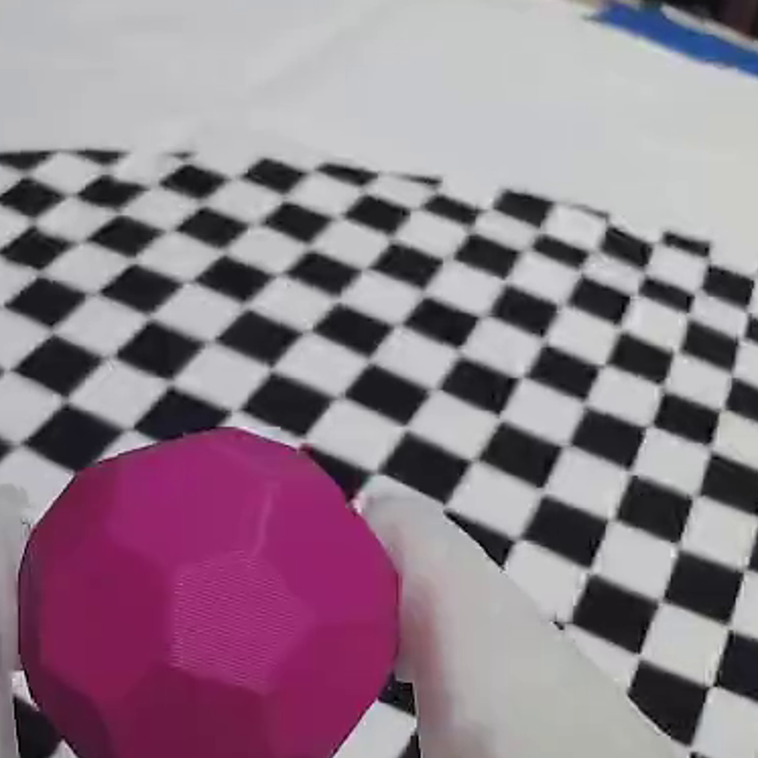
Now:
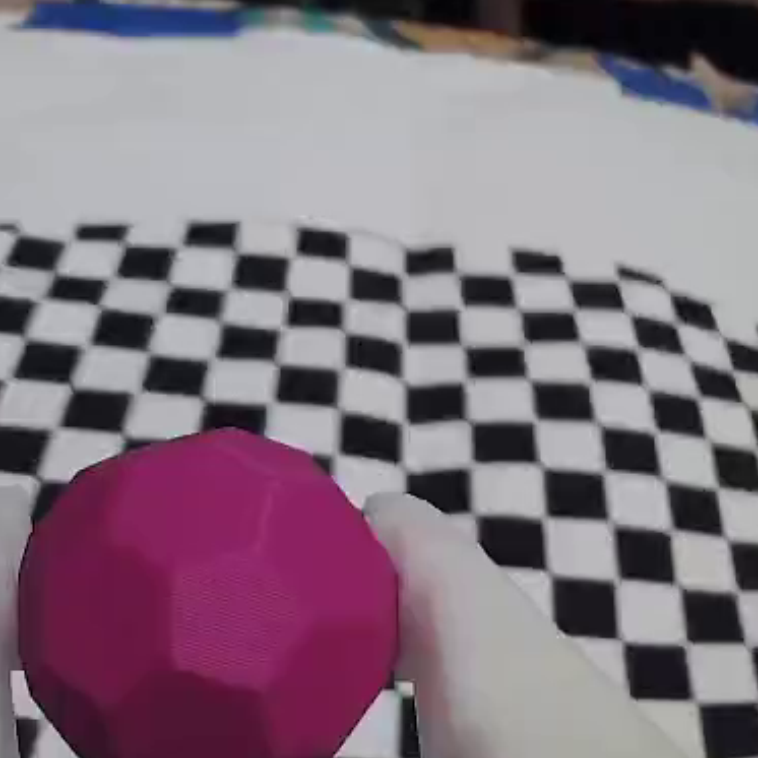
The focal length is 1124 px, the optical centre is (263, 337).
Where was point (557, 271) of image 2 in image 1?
out of view
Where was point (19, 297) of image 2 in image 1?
[609, 283]
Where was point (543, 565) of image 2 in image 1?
out of view
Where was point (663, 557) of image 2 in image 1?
out of view
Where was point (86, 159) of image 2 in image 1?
[667, 167]
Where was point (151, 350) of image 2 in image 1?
[729, 367]
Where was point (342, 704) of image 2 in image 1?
on the gripper
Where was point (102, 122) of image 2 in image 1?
[679, 136]
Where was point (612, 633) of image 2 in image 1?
out of view
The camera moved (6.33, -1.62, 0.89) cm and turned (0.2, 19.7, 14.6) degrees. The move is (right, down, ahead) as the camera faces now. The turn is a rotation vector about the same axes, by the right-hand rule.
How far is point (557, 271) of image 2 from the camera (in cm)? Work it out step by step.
Same point in image 1: out of view, so can't triangulate
Depth by eye ≈ 40.4 cm
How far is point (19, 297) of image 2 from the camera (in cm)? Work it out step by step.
Same point in image 1: (609, 283)
Lens distortion: too large to triangulate
Depth by eye ≈ 37.0 cm
